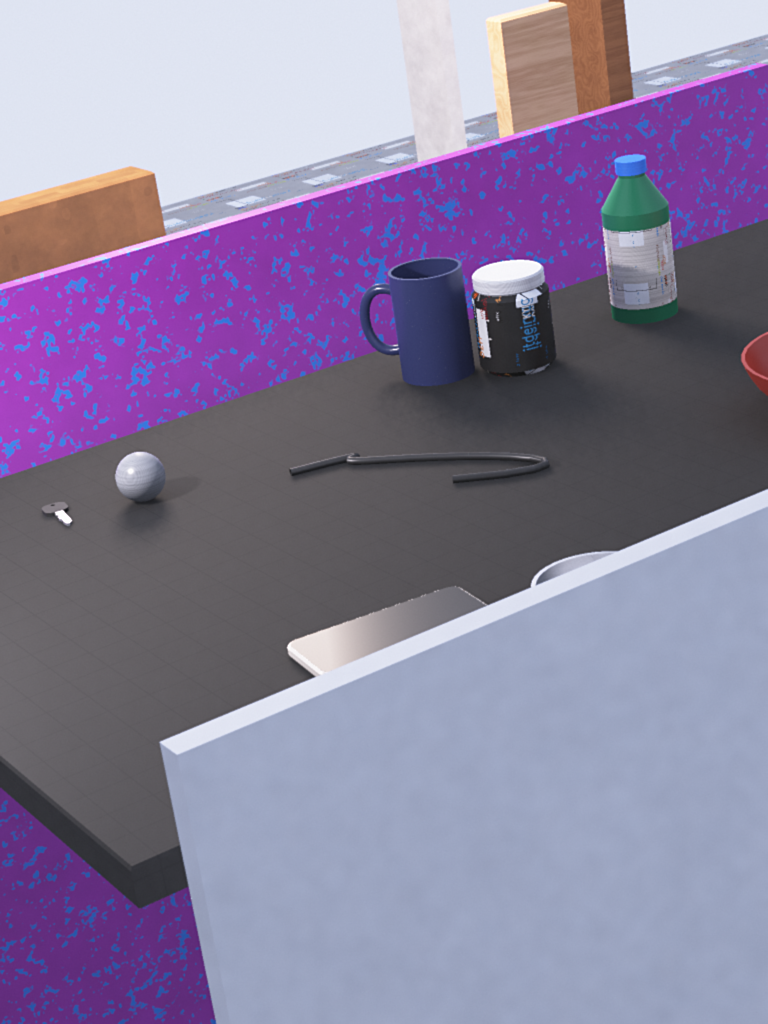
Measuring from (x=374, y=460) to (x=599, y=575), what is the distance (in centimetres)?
60.8

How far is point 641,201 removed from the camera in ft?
6.83

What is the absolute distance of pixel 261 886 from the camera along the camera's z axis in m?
1.19

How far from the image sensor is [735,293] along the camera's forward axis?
7.112ft

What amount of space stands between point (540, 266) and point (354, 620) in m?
0.57

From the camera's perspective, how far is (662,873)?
1.36 m

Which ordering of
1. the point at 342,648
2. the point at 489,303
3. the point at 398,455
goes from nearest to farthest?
the point at 342,648 → the point at 398,455 → the point at 489,303

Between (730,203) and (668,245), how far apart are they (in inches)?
22.42

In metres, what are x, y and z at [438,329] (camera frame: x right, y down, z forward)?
(0.051, -0.170, 2.015)

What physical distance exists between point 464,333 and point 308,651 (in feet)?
1.93

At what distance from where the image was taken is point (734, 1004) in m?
1.43

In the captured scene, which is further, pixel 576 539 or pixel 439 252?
pixel 439 252

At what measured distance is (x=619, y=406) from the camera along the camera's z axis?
191.5 cm

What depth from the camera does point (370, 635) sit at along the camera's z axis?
1.53 metres

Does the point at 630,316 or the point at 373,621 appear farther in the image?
the point at 630,316

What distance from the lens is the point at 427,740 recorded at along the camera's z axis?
1233mm

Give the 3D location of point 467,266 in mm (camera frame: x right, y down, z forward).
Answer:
(95, -278, 2450)
